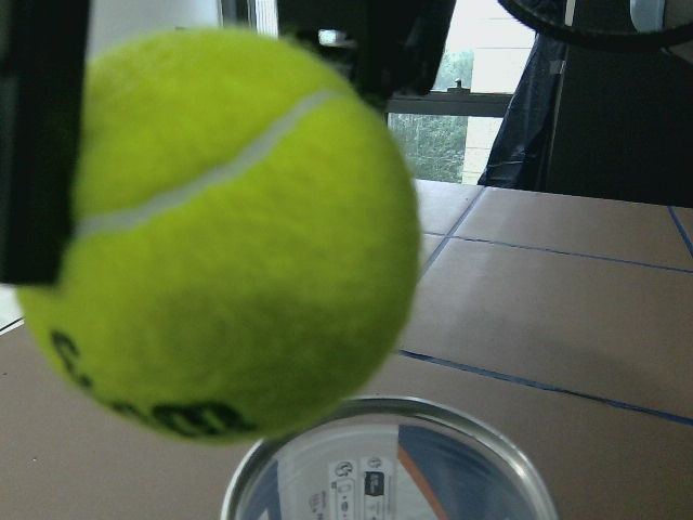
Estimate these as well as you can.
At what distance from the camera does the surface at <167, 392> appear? about 10 centimeters
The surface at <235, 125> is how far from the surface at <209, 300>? about 3 centimeters
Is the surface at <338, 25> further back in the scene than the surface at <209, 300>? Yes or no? yes
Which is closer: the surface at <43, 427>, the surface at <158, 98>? the surface at <158, 98>
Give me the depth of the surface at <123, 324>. about 10 centimeters
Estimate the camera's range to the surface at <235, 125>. about 10 centimeters
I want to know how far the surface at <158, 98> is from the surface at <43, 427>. about 47 centimeters
